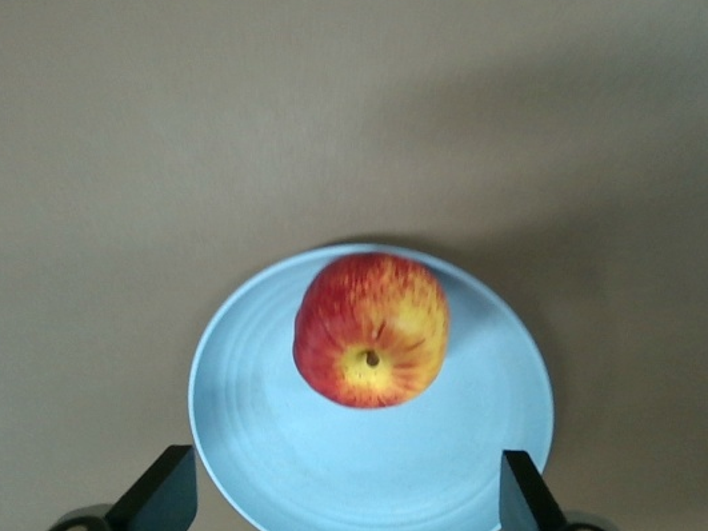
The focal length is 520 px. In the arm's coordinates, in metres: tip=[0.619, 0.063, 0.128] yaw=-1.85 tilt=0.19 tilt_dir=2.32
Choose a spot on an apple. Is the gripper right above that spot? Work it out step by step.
Apple: pixel (372, 315)
Going straight down, the gripper lands at: (373, 386)
Gap right in the picture ≈ 0.001 m
Gap up in the picture ≈ 0.036 m
Picture right, in the arm's axes = (cos(yaw), sin(yaw)) = (cos(-1.85), sin(-1.85)) = (-0.276, -0.961)
Picture up, in the arm's axes = (-sin(yaw), cos(yaw)) = (0.961, -0.276)
Move = gap right · picture right + gap up · picture up = 0.001 · (-0.276, -0.961) + 0.036 · (0.961, -0.276) = (0.034, -0.011) m
New position = tip + move = (0.619, 0.063) + (0.034, -0.011) = (0.653, 0.052) m
Distance to move = √(0.034² + (-0.011)²) = 0.036 m
Lined up (within 0.02 m)? 0.036 ≥ 0.02, so no
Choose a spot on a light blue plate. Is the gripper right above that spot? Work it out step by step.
Light blue plate: pixel (387, 488)
Going straight down, the gripper lands at: (373, 386)
Gap right in the picture ≈ -0.001 m
Gap up in the picture ≈ -0.098 m
Picture right, in the arm's axes = (cos(yaw), sin(yaw)) = (cos(-1.85), sin(-1.85)) = (-0.276, -0.961)
Picture up, in the arm's axes = (-sin(yaw), cos(yaw)) = (0.961, -0.276)
Move = gap right · picture right + gap up · picture up = -0.001 · (-0.276, -0.961) + (-0.098) · (0.961, -0.276) = (-0.094, 0.028) m
New position = tip + move = (0.619, 0.063) + (-0.094, 0.028) = (0.525, 0.091) m
Distance to move = √((-0.094)² + 0.028²) = 0.098 m
Lined up (within 0.02 m)? 0.098 ≥ 0.02, so no
